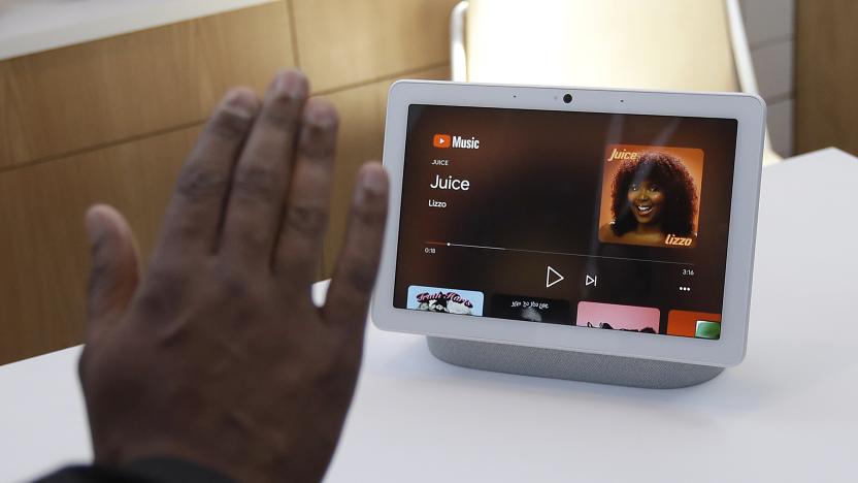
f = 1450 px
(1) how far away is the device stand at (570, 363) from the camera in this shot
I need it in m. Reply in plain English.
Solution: I'd say 0.979 meters.
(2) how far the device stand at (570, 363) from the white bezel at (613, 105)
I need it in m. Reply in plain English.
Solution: My estimate is 0.175 meters.
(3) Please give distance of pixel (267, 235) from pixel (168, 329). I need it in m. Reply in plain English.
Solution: approx 0.065 meters
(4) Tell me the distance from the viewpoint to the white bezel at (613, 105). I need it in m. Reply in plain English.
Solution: Somewhere near 0.963 meters.
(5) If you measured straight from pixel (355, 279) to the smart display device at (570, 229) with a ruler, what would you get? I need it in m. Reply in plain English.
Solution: Roughly 0.276 meters.
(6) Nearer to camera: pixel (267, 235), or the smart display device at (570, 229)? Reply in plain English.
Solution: Pixel (267, 235), it seems.
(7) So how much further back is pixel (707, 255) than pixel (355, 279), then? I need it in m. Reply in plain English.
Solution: My estimate is 0.222 meters.
